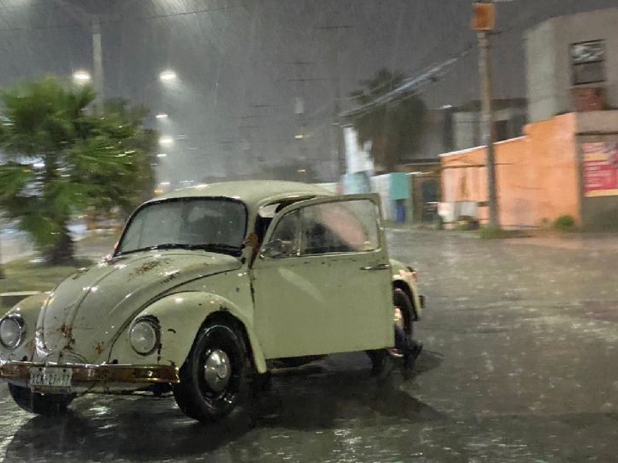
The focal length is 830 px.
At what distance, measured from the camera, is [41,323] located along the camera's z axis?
587 centimetres

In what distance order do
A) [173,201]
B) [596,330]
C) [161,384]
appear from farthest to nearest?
[596,330], [173,201], [161,384]

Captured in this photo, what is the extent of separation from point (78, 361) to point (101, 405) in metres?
1.34

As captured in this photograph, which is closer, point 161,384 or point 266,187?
point 161,384

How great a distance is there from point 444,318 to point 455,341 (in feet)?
6.00

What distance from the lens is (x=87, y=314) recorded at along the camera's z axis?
5735 mm

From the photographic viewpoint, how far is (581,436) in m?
5.52

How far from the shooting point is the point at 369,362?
8.33m

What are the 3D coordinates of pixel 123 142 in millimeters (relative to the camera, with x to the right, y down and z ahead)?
(-4252, -2032, 18929)

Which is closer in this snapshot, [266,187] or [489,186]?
[266,187]

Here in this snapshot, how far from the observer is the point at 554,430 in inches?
223

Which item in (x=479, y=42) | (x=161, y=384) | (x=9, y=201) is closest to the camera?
(x=161, y=384)

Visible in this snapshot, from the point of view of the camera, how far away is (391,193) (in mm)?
46916

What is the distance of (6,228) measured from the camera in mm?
17221

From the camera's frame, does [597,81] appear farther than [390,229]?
No

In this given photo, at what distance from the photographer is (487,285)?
14811mm

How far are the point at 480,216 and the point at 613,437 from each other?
29.6m

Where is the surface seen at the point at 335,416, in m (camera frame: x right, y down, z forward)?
(0.20, 1.40, 6.26)

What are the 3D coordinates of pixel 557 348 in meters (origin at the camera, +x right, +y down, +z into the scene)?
(2.63, 1.24, 8.76)

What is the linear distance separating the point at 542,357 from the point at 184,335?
4.21m

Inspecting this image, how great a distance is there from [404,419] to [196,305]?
5.74 ft

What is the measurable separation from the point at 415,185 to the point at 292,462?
4259cm

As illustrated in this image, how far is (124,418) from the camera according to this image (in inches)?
251
